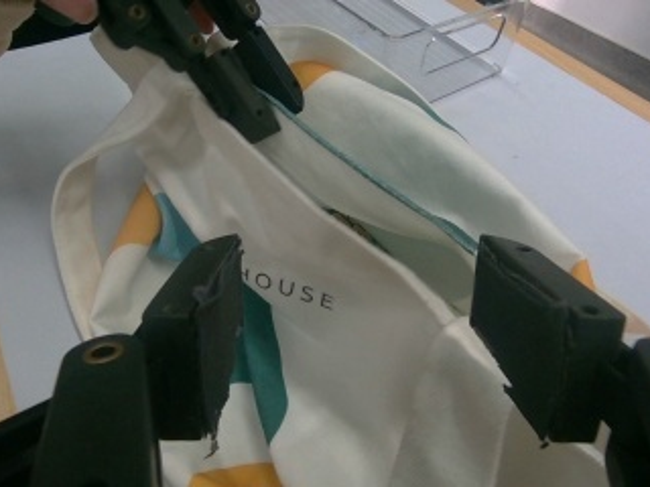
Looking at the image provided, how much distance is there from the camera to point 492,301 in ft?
0.30

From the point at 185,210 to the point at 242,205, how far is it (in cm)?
4.5

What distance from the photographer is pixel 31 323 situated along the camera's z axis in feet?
0.86

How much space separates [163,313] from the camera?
69 mm

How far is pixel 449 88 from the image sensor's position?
39.7 cm

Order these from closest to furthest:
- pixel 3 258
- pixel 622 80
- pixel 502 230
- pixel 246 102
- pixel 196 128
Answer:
pixel 246 102
pixel 196 128
pixel 502 230
pixel 3 258
pixel 622 80

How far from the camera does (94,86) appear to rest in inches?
15.43

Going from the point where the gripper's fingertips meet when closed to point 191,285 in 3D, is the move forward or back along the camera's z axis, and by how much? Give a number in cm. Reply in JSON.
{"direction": "back", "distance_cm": 3.5}

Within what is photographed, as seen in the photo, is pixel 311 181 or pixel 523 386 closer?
pixel 523 386

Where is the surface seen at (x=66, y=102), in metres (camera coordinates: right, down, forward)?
(-0.225, -0.123, 0.378)

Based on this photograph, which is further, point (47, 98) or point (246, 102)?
point (47, 98)

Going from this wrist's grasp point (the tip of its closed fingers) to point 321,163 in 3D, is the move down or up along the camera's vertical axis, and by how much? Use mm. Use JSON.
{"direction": "up", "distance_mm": 43}

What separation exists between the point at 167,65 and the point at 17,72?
0.29m

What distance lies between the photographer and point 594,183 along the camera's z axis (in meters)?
0.34

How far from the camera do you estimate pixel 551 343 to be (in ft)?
0.24

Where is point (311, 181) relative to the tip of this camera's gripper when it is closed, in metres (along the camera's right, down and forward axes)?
(-0.014, -0.036, 0.097)

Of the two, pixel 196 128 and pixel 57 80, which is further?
pixel 57 80

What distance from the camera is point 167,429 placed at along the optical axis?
0.07 meters

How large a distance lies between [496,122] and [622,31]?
1.51m

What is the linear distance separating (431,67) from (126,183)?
287mm

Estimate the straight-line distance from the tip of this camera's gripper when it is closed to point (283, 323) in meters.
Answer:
0.10

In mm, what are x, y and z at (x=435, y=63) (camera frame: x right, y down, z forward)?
(104, -170, 417)

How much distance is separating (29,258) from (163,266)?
0.333ft

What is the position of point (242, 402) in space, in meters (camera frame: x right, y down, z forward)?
(-0.042, 0.082, 0.226)

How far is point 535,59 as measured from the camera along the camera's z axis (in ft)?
1.42

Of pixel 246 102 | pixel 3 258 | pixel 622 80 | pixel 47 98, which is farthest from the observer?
pixel 622 80

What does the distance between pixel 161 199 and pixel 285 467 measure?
15.6 centimetres
